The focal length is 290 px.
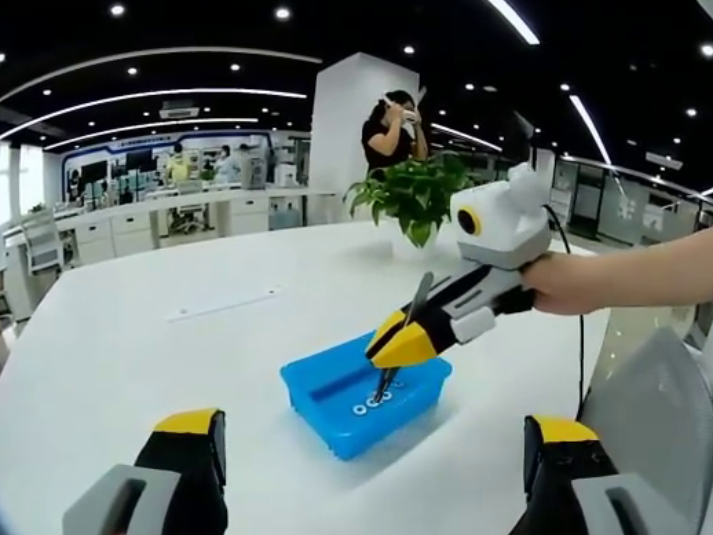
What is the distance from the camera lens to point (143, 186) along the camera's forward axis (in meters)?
3.754

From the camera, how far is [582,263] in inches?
7.52

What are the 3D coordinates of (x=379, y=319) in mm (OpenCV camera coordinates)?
(41, 95, 522)

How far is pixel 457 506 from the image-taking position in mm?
184

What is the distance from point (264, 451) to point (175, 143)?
6061 mm

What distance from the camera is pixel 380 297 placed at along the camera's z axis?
61.0 centimetres

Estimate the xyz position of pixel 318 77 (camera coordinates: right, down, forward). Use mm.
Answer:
(-530, -2435, 3143)

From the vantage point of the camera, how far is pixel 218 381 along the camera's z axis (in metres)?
0.336

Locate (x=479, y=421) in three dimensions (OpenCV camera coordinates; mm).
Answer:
(143, 183, 286)

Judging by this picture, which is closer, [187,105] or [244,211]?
[244,211]

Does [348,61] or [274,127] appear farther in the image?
[274,127]

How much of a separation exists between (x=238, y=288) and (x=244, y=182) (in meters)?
2.808

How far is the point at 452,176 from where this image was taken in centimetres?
73.1

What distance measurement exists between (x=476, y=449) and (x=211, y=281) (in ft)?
2.124

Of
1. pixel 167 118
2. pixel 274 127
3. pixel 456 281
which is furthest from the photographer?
pixel 274 127

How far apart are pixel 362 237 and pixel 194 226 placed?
12.761 ft

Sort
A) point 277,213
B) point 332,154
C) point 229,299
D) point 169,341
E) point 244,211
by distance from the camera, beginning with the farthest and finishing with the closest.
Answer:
1. point 277,213
2. point 332,154
3. point 244,211
4. point 229,299
5. point 169,341

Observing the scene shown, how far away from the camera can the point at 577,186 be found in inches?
164.28

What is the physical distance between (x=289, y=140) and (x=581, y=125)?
5.258 meters

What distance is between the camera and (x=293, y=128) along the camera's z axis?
5088 mm

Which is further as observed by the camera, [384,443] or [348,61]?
[348,61]

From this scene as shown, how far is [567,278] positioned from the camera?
0.192 m

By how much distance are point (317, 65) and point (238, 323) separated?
402.6 cm
